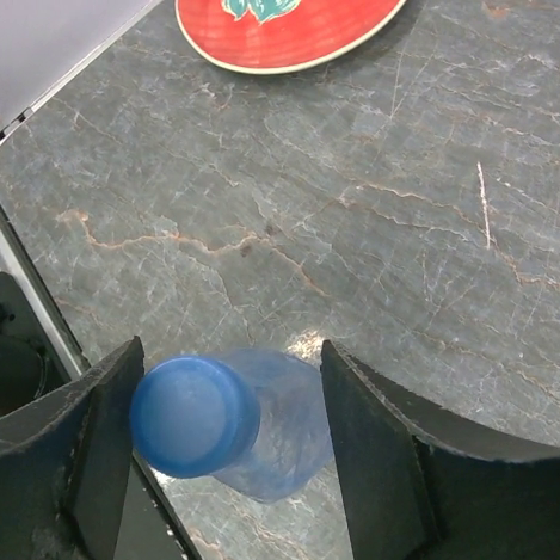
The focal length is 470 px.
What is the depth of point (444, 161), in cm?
34.8
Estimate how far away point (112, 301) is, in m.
0.40
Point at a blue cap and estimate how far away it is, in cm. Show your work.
Pixel: (195, 412)
Endpoints: (143, 458), (238, 375)
Apparent span = sqrt((238 - 143)**2 + (458 - 375)**2) = 126 px
Actual span ~ 3.3 cm
Depth = focal length * actual span / apparent span = 470 * 3.3 / 126 = 12.3 cm
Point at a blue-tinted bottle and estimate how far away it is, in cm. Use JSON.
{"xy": [237, 417], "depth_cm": 11.9}
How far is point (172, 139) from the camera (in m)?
0.42
